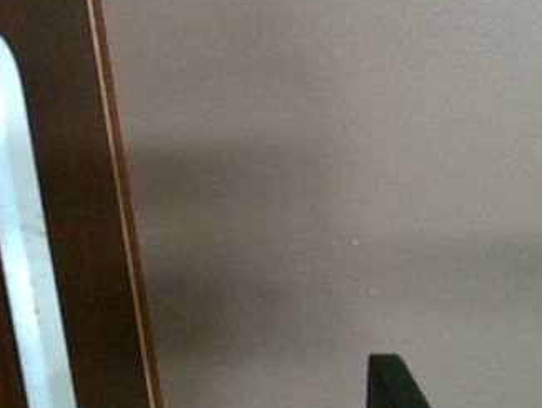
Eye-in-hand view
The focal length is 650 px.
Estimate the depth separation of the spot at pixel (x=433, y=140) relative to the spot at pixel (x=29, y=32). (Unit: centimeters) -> Approximately 6 cm.
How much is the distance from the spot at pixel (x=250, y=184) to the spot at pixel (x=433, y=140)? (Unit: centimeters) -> About 9 cm, straight-line.
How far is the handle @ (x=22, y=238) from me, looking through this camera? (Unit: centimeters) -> Its depth is about 16 cm.
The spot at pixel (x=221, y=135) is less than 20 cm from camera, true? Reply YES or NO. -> NO
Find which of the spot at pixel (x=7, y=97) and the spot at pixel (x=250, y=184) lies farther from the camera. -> Farther: the spot at pixel (x=250, y=184)
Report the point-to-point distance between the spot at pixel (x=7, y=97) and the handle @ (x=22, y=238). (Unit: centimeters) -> Around 4 cm.
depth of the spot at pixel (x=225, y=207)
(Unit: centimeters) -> About 31 cm.
